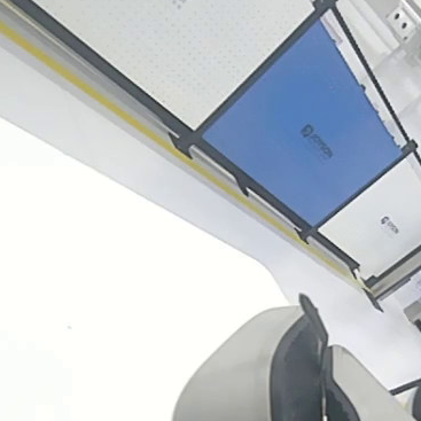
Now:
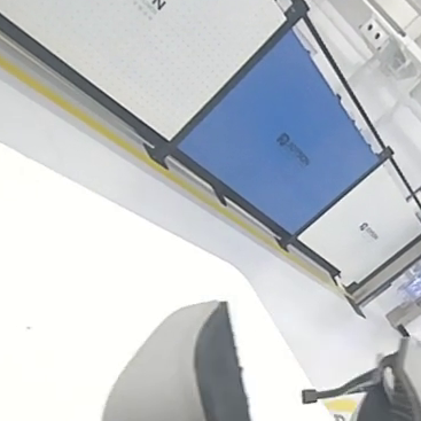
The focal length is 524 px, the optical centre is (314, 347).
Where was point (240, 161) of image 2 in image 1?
[264, 151]
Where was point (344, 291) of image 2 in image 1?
[363, 285]
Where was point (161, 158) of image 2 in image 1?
[185, 148]
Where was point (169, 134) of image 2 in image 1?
[194, 124]
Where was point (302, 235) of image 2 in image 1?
[322, 228]
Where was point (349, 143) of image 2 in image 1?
[373, 135]
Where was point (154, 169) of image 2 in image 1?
[178, 158]
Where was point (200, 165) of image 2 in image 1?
[223, 155]
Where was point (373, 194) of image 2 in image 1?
[395, 187]
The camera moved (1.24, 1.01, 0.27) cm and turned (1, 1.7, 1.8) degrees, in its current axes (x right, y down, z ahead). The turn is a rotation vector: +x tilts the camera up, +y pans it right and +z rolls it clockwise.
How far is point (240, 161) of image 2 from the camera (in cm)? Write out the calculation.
Match in image 1: (264, 151)
Lens distortion: small
Without the rotation = (264, 151) rotated by (-1, -1.7, -1.8) degrees = (243, 163)
Parallax in x = 243 − 240 = 3 px, too small to triangulate
Depth by eye ≈ 288.6 cm
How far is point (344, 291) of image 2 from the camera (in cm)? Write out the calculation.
Match in image 1: (363, 285)
Lens distortion: small
Without the rotation = (363, 285) rotated by (-1, -1.7, -1.8) degrees = (345, 293)
Parallax in y = 293 − 291 = 2 px, too small to triangulate
Depth by eye ≈ 442.8 cm
